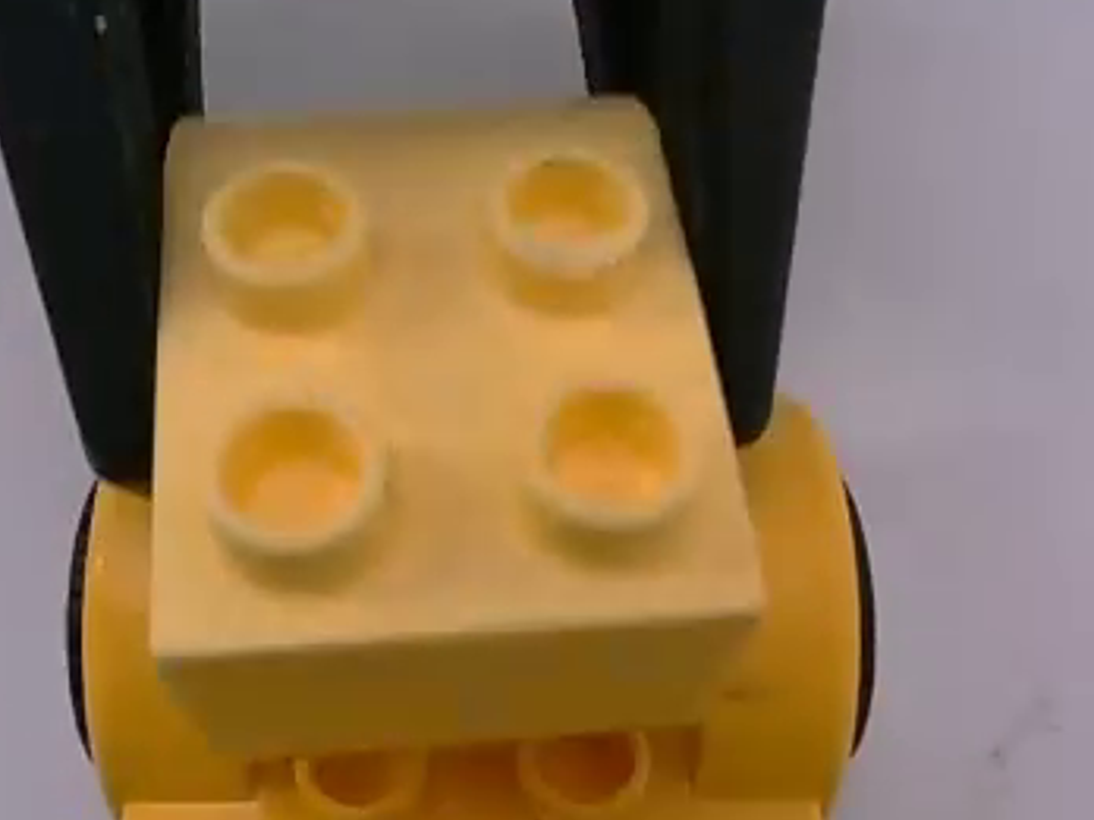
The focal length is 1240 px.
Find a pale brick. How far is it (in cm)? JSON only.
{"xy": [454, 406], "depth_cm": 7.2}
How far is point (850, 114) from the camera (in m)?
0.156
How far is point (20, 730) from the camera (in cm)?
11.6
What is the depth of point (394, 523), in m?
0.068
